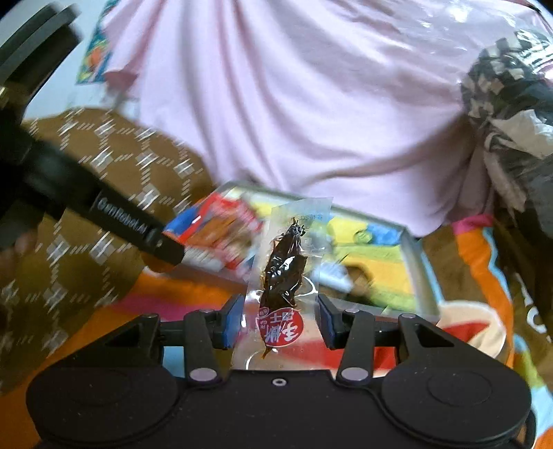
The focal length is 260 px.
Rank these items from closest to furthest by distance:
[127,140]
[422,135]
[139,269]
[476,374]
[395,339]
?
[476,374], [395,339], [139,269], [127,140], [422,135]

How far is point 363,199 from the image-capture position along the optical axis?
46.6 cm

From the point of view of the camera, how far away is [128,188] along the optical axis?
0.325 meters

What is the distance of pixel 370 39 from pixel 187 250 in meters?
0.543

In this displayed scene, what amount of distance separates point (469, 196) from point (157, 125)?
673 millimetres

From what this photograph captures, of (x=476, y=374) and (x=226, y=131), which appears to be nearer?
(x=476, y=374)

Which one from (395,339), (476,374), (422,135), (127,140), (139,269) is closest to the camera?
(476,374)

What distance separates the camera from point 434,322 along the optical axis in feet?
0.787

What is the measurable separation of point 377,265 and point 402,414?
14.10 inches

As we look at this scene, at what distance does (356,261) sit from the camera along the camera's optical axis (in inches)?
14.83

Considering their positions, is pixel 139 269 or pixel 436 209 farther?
pixel 436 209

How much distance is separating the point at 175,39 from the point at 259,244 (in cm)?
49.6

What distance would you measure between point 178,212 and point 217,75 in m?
0.287

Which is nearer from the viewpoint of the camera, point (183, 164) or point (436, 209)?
point (183, 164)

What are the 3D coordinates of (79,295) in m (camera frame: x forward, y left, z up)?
(0.235, 0.239, -0.068)

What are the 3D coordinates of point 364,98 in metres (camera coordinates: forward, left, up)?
(0.442, -0.170, 0.278)

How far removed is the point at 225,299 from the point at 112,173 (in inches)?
10.06

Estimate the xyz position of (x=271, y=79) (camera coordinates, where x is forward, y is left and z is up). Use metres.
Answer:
(0.435, 0.017, 0.309)

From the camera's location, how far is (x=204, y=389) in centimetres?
5.1

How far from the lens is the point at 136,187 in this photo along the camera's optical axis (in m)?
0.332

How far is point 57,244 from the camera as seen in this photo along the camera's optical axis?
24.8 centimetres

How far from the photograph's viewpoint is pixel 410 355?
60mm

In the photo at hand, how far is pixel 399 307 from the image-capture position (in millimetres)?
295
